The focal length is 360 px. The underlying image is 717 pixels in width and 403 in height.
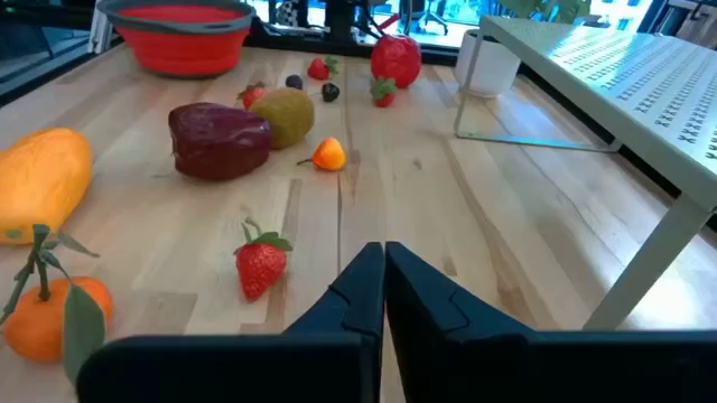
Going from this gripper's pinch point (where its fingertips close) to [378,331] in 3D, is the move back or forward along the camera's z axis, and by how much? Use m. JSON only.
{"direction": "back", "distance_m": 0.048}

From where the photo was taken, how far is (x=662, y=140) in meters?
0.159

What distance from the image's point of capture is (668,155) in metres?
0.156

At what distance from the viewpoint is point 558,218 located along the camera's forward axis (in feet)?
1.098

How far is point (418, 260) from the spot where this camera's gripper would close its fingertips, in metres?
0.019

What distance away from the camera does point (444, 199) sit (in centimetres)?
34.0

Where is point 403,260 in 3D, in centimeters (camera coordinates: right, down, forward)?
(1.2, 1.5, 9.1)

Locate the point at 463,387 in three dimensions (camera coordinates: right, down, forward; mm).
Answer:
(15, 27, 52)

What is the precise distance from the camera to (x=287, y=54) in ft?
2.118

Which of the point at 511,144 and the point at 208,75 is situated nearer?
the point at 511,144

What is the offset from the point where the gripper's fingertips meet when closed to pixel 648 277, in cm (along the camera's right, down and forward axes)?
(12.2, 1.7, 5.5)

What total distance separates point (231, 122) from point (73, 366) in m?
0.196

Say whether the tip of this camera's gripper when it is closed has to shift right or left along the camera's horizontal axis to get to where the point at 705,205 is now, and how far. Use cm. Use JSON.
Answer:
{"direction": "right", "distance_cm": 12.4}

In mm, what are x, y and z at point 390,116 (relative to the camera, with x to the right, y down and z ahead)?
(44, -106, 474)

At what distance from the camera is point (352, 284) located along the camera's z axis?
0.250 feet

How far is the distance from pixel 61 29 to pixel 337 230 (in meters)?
0.681

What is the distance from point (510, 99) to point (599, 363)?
612 millimetres

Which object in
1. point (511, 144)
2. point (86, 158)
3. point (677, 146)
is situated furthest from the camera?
point (511, 144)

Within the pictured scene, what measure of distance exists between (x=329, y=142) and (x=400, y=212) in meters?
0.095

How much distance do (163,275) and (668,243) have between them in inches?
10.80

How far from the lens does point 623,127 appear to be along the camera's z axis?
0.181m

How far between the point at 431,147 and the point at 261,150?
19.6 cm

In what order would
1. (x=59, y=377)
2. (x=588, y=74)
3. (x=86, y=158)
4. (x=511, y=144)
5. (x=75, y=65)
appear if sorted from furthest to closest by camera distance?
(x=75, y=65), (x=511, y=144), (x=86, y=158), (x=588, y=74), (x=59, y=377)

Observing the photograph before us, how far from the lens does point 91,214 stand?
10.74 inches

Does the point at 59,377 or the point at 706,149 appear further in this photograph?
the point at 59,377

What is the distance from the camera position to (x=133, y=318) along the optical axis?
21.0cm

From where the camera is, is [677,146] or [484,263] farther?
[484,263]
